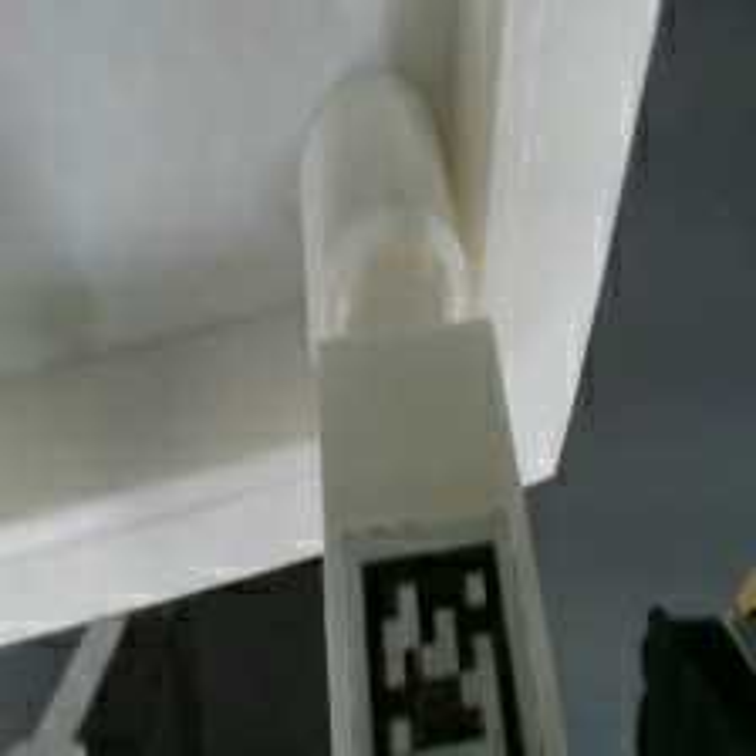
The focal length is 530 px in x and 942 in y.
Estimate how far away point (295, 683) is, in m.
0.241
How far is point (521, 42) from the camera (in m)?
0.088
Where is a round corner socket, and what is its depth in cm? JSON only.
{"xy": [379, 187], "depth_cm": 10.2}
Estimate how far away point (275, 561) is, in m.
0.143
